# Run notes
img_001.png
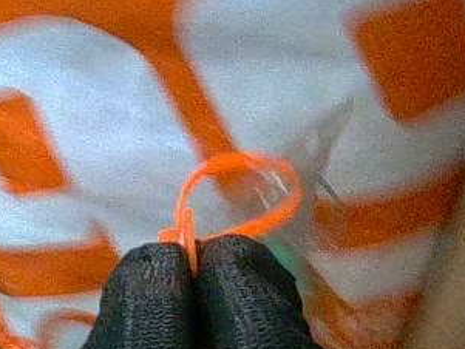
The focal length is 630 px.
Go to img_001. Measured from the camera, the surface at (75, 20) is 11.3 inches away.
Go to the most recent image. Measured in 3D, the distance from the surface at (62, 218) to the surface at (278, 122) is 4.9 inches.
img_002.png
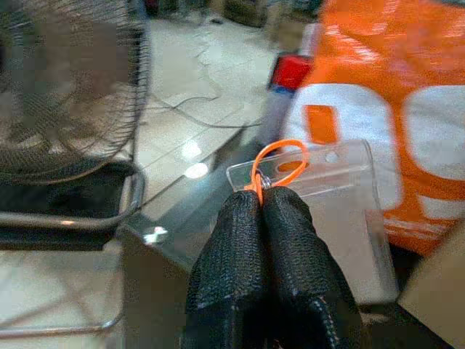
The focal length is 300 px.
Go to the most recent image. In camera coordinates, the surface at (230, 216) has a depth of 3.0 inches.
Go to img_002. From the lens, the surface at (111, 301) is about 33.8 inches away.
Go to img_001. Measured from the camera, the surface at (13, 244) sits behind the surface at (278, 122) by 2.0 inches.
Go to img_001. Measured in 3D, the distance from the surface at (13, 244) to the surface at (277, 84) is 6.9 inches.
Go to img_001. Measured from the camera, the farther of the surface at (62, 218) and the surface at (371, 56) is the surface at (62, 218).
